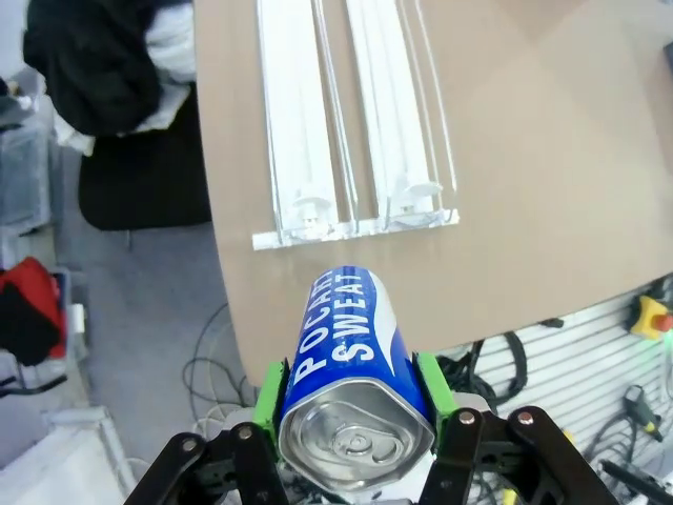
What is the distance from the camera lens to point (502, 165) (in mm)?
462

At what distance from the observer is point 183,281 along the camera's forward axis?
1298 millimetres

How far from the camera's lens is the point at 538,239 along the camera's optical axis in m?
0.473

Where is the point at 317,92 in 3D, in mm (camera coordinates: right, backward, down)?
(-32, -425, -218)

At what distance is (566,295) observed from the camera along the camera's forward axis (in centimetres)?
48.3

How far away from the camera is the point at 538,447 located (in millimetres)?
91

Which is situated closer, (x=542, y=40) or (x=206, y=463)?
(x=206, y=463)

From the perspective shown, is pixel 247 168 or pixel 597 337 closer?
pixel 247 168

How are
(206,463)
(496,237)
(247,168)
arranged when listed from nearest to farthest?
(206,463) → (247,168) → (496,237)

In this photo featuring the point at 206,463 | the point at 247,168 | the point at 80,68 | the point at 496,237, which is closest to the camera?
the point at 206,463

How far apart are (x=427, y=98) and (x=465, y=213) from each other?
0.511 feet

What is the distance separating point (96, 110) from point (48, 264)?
88.8 cm

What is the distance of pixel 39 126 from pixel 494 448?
161.5 cm

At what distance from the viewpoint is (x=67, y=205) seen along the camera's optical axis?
1230mm

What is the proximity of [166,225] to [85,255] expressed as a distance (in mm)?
656

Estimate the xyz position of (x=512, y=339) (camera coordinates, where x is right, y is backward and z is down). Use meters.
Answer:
(0.301, -0.624, 0.119)

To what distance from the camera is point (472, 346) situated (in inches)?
23.21

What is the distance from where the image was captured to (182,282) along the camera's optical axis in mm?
1298

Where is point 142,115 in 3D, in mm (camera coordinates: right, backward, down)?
(-475, -760, -371)

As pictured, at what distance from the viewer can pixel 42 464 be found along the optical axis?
913 mm

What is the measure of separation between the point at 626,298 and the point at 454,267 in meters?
0.502

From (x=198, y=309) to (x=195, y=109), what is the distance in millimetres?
728

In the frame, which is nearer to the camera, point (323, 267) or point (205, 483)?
point (205, 483)
